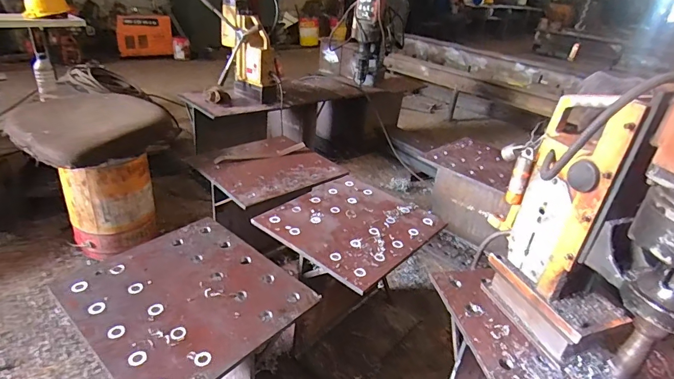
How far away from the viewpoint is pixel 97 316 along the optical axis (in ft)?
2.489

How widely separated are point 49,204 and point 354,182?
1192 millimetres

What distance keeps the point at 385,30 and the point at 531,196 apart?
196.7 centimetres

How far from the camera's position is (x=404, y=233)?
1.091 meters

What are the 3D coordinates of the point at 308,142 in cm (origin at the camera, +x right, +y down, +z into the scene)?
(-16.0, -26.7, 228.3)

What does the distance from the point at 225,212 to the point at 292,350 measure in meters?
0.511

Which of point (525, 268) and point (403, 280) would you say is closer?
point (525, 268)

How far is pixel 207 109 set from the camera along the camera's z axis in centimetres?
186.0

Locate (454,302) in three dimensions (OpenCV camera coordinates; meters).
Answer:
(0.255, 0.245, 0.878)

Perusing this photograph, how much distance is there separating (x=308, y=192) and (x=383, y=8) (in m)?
1.690

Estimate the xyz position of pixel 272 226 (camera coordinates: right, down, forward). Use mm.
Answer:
(-170, 97, 1069)

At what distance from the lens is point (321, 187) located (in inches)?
50.63

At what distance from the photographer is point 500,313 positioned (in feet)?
2.773

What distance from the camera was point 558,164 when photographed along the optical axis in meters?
0.612

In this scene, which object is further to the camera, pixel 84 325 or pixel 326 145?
pixel 326 145

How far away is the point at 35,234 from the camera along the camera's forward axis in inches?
58.67

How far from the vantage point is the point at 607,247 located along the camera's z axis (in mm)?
658

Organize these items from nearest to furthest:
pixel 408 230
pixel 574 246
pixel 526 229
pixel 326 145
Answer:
pixel 574 246 < pixel 526 229 < pixel 408 230 < pixel 326 145

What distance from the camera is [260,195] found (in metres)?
1.209

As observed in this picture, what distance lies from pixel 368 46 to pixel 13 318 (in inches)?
84.27

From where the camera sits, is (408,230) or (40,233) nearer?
(408,230)

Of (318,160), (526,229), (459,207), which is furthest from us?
(459,207)

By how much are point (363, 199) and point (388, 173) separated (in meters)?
1.162
